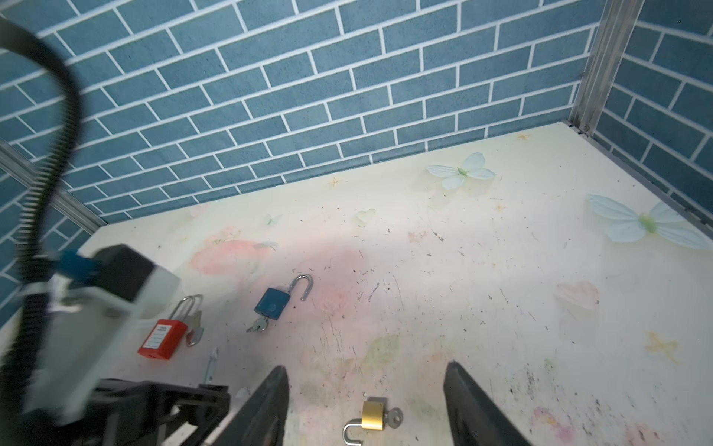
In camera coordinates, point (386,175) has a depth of 50.3 centimeters.
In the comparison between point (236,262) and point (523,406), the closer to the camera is point (523,406).
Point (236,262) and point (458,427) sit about 43.8 centimeters from each other.
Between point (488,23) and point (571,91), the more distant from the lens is point (571,91).
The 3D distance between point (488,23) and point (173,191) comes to 75.7 centimeters.
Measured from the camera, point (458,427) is 7.9 centimeters away.
